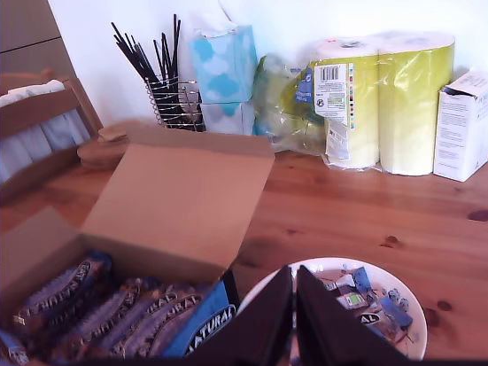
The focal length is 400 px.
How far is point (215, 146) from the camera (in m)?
0.503
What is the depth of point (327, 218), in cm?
62.4
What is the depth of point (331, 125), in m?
0.714
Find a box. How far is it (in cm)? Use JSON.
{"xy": [468, 102], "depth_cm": 59.8}
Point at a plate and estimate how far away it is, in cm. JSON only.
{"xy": [412, 346], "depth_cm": 38.3}
